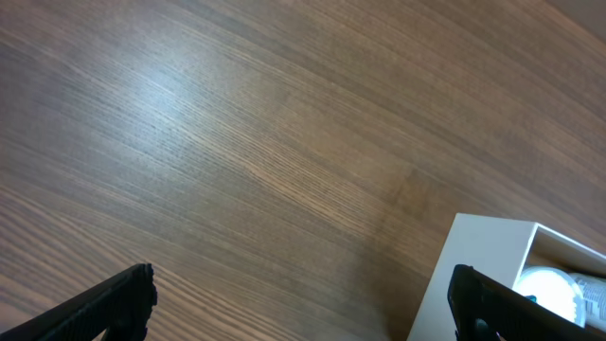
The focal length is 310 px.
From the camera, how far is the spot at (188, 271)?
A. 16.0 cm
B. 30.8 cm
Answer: B
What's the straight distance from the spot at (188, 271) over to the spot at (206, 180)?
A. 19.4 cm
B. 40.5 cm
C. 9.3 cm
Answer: C
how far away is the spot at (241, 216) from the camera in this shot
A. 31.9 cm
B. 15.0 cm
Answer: A
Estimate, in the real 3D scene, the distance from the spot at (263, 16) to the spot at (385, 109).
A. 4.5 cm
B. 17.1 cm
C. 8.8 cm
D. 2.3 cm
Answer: B
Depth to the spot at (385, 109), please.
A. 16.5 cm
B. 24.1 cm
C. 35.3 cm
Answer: C
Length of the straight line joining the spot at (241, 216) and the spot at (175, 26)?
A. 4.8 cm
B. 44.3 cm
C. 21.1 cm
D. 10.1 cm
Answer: C
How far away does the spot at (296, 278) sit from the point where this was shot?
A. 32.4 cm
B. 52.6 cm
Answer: A
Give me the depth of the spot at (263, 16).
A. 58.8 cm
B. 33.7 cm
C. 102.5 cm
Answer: B
